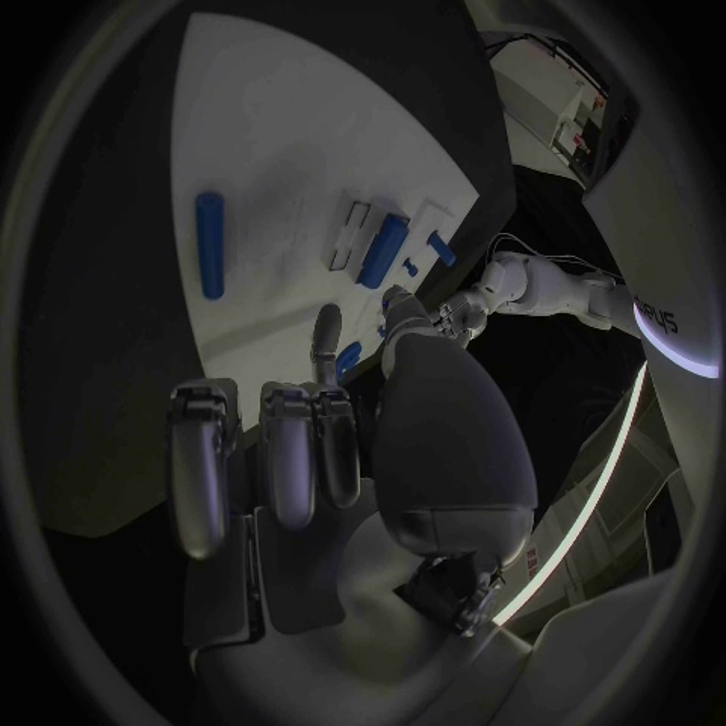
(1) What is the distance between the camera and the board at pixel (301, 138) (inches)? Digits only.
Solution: 3.3
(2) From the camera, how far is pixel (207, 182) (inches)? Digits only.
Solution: 2.7
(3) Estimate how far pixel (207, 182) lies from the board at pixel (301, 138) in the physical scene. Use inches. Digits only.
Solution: 2.1
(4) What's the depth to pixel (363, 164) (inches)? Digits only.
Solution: 4.7
